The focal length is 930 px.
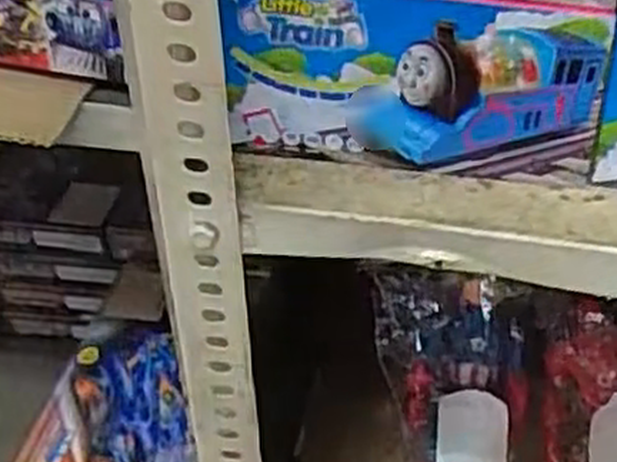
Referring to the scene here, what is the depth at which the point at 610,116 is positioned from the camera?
0.412m

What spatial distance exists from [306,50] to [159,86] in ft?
0.223

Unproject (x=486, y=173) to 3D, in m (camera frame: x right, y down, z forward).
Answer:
(0.086, -0.028, 0.445)

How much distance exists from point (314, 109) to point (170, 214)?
0.277ft

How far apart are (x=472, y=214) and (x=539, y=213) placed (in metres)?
0.033

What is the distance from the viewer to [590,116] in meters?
0.413

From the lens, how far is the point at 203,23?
15.02 inches

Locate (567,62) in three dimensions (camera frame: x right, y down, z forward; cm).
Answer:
(11.4, -7.5, 39.6)

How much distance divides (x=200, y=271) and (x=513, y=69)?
0.183 meters

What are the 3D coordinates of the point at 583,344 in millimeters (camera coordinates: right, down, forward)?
(214, 89, 708)

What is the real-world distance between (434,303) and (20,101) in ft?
1.176

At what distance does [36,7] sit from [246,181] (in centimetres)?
16.9

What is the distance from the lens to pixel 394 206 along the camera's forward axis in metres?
0.435

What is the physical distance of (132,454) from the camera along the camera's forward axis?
77.5 cm

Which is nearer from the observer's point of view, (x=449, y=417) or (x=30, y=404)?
(x=449, y=417)

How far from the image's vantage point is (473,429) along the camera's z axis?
2.393 ft

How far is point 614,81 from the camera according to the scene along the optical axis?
15.70 inches

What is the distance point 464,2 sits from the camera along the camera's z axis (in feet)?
1.289

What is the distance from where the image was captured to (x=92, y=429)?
2.601 feet
